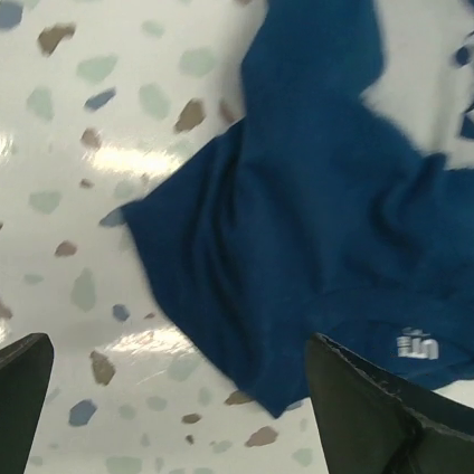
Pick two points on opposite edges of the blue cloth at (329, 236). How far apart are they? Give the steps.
True size ≈ 15.7 cm
Edge pixels: (204, 354), (422, 151)
Apparent size = √((422 − 204)² + (354 − 151)²) = 298 px
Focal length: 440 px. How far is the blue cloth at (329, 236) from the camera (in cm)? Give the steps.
Distance = focal length × true size / apparent size = 440 × 15.7 / 298 = 23.2 cm
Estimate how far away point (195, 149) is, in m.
0.23
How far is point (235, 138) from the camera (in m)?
0.22
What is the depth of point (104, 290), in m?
0.22
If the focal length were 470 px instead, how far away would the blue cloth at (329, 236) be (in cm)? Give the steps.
Distance = focal length × true size / apparent size = 470 × 15.7 / 298 = 24.8 cm
